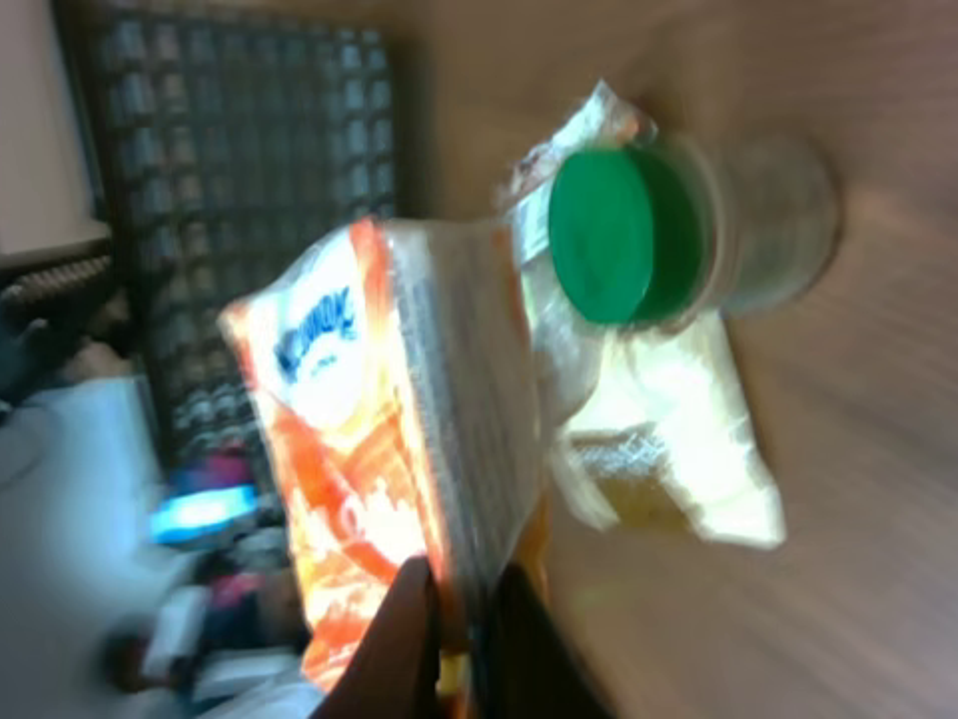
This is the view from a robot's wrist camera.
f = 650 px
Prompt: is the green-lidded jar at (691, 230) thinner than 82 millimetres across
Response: Yep.

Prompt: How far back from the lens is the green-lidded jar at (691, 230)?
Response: About 205 millimetres.

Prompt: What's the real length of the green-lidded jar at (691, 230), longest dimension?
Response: About 103 millimetres.

